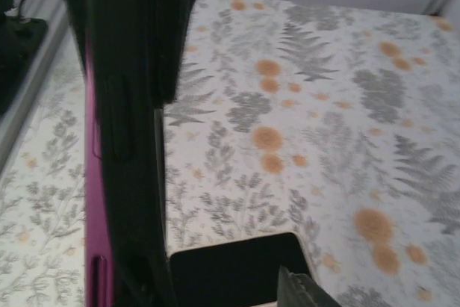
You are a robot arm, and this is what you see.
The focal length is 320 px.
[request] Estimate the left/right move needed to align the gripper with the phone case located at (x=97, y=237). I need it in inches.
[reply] Left by 1.1 inches.
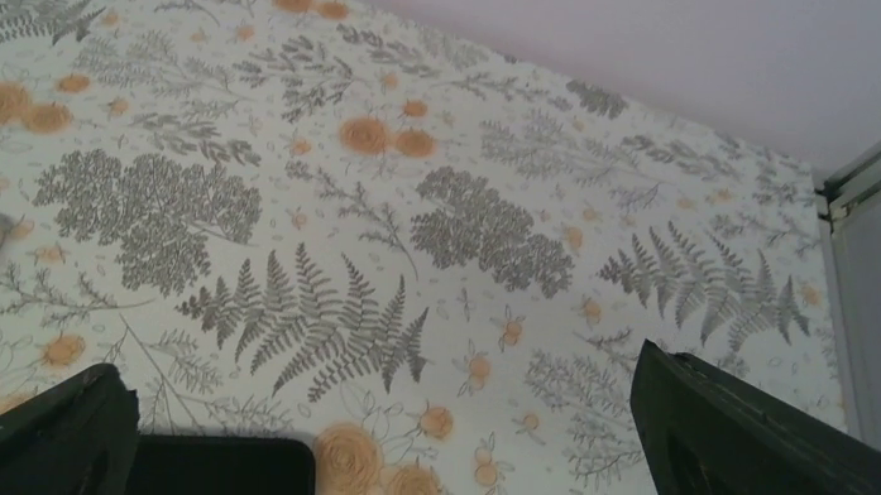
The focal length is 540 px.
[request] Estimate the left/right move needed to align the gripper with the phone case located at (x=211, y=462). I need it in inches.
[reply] Left by 3.8 inches.
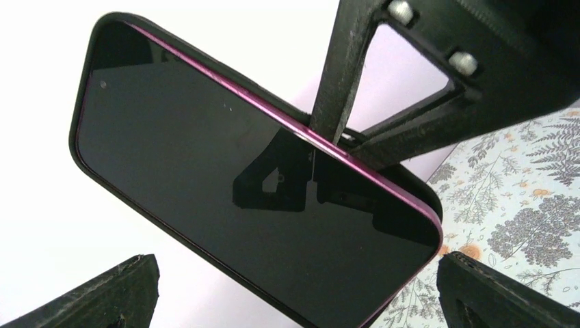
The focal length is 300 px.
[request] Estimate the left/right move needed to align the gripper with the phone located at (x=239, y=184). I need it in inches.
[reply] Left by 0.9 inches.
